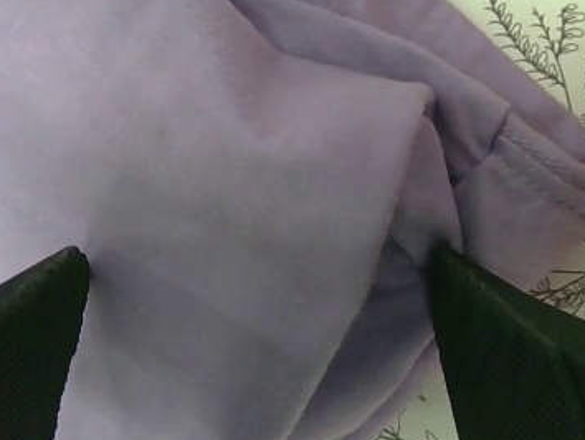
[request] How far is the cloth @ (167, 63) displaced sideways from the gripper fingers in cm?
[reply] Left 1.8 centimetres.
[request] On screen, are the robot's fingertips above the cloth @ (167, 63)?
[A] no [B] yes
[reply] A
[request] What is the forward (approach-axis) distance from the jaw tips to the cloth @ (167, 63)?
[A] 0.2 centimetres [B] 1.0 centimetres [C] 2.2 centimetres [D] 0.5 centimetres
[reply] C
